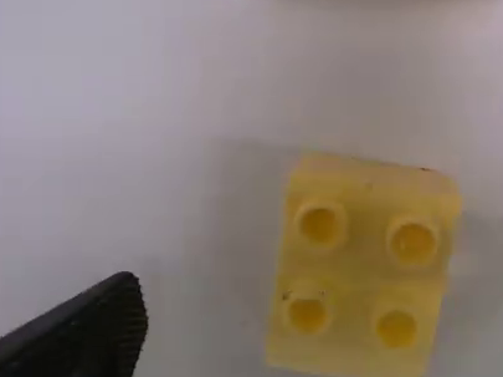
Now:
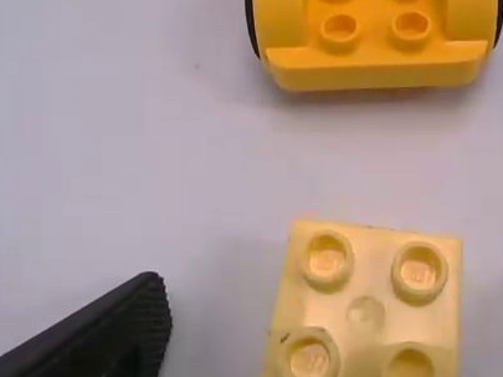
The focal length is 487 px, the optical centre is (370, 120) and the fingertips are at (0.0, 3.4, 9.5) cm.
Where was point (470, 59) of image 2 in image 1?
out of view
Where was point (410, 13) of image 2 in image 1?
out of view
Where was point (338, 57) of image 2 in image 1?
out of view
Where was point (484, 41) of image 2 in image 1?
out of view
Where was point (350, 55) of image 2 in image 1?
out of view
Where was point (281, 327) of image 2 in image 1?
[282, 286]
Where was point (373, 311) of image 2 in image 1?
[369, 276]
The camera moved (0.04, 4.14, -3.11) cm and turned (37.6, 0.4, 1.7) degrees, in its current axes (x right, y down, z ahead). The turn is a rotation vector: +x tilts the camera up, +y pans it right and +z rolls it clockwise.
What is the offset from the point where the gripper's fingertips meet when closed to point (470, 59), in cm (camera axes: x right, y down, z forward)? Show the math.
Match in image 1: out of view, so can't triangulate
Depth by eye ≈ 11.0 cm
Right of the camera = (x - centre x) · depth / focal length = (470 - 370) · 11.0 / 487 = 2.3 cm
Down from the camera = (y - centre y) · depth / focal length = (59 - 120) · 11.0 / 487 = -1.4 cm
From the fingertips = (right, down, depth) - fingertips = (2.3, -1.4, 11.0) - (0.0, 3.4, 9.5) = (2.3, -4.8, 1.5) cm
Is that point where the fingertips would close? no
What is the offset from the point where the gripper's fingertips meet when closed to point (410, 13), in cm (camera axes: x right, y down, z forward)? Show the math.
Match in image 1: out of view, so can't triangulate
Depth by eye ≈ 11.1 cm
Right of the camera = (x - centre x) · depth / focal length = (410 - 370) · 11.1 / 487 = 0.9 cm
Down from the camera = (y - centre y) · depth / focal length = (13 - 120) · 11.1 / 487 = -2.4 cm
From the fingertips = (right, down, depth) - fingertips = (0.9, -2.4, 11.1) - (0.0, 3.4, 9.5) = (0.9, -5.8, 1.6) cm
Is that point where the fingertips would close? no
